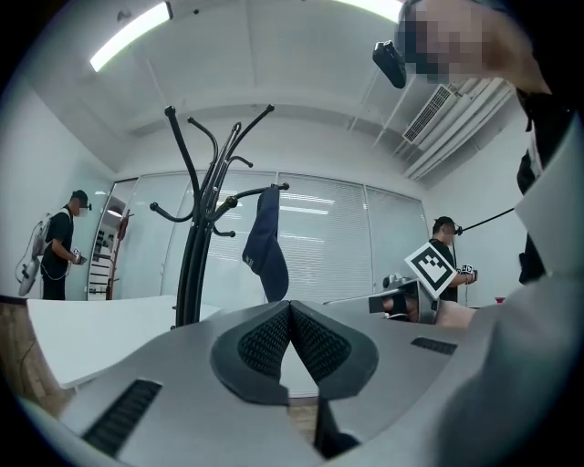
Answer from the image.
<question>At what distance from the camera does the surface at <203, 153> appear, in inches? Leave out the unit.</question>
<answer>59.5</answer>
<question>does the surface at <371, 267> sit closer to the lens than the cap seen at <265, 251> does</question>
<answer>No</answer>
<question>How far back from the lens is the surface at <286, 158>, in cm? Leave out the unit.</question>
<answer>156.0</answer>
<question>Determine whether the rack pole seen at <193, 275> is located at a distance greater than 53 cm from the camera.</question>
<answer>No</answer>
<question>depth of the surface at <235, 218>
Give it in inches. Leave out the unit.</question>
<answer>52.1</answer>
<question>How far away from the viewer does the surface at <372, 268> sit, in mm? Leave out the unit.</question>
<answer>1260</answer>
